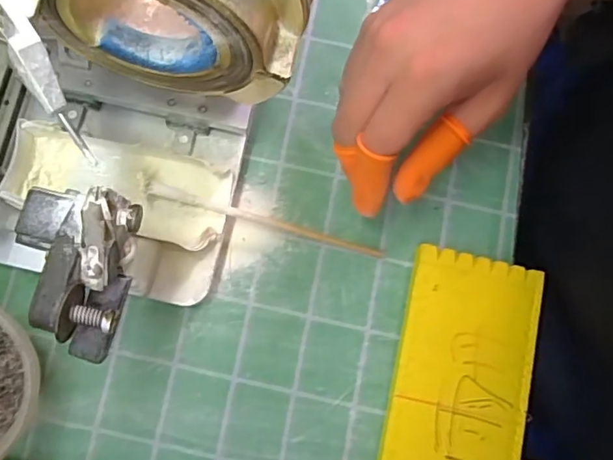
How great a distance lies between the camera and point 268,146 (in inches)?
13.89

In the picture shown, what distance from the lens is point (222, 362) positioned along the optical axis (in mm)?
325

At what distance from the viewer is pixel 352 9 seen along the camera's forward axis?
1.244 feet

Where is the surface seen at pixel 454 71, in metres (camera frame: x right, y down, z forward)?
(0.068, -0.073, 0.245)

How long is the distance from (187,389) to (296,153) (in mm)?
169

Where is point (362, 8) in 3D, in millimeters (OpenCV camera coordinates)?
(40, -162, 381)

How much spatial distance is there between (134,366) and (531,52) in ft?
0.934

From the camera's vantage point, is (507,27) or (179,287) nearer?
(507,27)

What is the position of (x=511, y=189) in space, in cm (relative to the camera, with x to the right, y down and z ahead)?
(13.9, -2.8, 36.7)

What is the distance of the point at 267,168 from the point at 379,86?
0.114 metres

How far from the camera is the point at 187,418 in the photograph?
317 millimetres

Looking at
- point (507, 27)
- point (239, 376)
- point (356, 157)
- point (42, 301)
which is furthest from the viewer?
point (239, 376)

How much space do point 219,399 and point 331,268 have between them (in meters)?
0.109

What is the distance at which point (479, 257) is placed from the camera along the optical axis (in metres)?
0.345

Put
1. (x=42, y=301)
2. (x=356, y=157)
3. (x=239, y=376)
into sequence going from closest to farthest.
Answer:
1. (x=42, y=301)
2. (x=356, y=157)
3. (x=239, y=376)

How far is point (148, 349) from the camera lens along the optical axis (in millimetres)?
323

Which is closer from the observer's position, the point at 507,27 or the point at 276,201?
the point at 507,27

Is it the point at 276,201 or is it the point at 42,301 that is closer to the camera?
the point at 42,301

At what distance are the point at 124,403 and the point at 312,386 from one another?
0.387 feet

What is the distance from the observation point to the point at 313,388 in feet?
1.077

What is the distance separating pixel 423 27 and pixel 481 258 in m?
0.160

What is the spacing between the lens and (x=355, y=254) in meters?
0.347

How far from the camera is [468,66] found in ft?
0.806
